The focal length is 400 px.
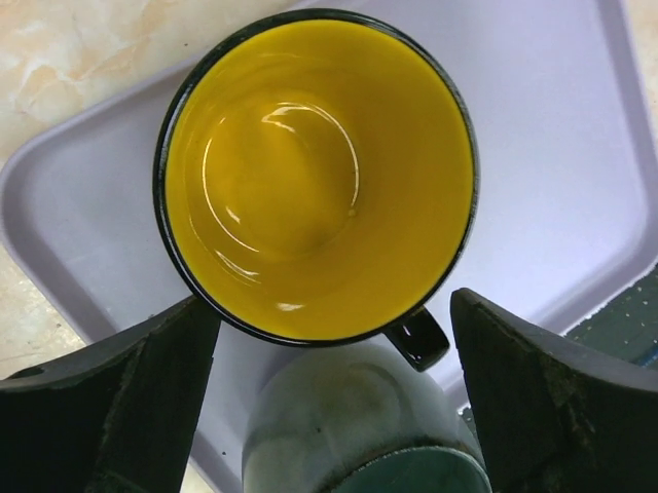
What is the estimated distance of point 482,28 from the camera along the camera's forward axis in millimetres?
199

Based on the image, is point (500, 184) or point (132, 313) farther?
point (500, 184)

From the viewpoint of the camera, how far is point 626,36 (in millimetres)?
221

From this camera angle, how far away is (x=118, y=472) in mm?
81

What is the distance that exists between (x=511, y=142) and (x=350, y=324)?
0.507ft

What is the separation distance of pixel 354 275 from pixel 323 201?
45 millimetres

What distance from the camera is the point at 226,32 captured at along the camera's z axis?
169 mm

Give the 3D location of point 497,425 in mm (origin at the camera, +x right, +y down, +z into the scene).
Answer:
(43, 47, 105)

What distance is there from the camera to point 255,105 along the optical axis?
159 mm

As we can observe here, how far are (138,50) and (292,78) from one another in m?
0.07

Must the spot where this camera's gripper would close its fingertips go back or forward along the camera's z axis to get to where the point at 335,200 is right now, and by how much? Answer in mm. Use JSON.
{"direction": "forward", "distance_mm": 30}

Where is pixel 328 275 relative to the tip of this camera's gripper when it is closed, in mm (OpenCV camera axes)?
(-3, -8, 7)

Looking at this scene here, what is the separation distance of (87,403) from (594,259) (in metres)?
0.27

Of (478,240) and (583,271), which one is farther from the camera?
(583,271)

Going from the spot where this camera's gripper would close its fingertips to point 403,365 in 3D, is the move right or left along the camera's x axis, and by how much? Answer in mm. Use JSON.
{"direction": "right", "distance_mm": 28}

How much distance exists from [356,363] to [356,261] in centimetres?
4.2

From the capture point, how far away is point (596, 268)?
0.821 ft

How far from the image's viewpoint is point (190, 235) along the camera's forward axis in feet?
0.38

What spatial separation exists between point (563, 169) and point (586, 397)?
0.20m

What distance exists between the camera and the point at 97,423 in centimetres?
7.3

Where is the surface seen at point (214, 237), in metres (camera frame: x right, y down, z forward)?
(-0.049, -0.004, 0.163)

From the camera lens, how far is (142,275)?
0.17 meters

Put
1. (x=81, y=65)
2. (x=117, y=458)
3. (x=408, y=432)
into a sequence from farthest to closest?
(x=81, y=65), (x=408, y=432), (x=117, y=458)

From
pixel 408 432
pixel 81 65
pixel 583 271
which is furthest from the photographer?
pixel 583 271

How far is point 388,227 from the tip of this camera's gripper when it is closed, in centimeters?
3.3

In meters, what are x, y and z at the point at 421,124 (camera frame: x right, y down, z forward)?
(0.027, -0.039, 0.127)

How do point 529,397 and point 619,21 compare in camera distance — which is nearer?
point 529,397
